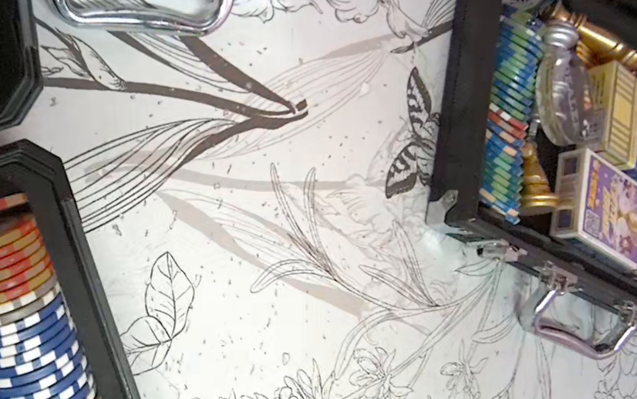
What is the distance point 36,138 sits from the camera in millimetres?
225

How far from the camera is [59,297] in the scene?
0.558 ft

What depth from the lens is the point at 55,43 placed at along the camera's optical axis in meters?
0.238

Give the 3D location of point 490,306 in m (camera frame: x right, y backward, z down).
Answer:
(0.111, -0.427, 0.073)

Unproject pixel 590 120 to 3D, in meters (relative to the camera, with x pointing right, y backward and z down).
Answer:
(0.182, -0.474, -0.051)

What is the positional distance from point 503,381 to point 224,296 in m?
0.233

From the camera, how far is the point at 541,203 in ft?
1.420

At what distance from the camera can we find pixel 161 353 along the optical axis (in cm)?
25.5

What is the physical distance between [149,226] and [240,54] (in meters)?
0.114

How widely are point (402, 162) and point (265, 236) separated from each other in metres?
0.123

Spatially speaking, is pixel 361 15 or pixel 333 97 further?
pixel 361 15

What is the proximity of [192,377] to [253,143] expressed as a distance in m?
0.130

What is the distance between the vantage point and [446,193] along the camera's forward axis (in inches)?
15.39

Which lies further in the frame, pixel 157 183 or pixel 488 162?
pixel 488 162

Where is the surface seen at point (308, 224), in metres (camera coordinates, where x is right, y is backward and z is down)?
(-0.009, -0.329, 0.015)

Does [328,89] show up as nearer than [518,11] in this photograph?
Yes

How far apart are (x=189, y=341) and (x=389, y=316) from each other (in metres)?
0.144

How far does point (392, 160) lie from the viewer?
383 millimetres

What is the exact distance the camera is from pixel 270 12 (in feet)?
1.092

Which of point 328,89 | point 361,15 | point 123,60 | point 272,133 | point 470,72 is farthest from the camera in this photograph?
point 470,72

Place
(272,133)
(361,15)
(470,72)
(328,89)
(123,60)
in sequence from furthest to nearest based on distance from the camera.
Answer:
1. (470,72)
2. (361,15)
3. (328,89)
4. (272,133)
5. (123,60)

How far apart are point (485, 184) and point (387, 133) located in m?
0.066

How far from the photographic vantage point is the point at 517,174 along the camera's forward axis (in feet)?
1.343
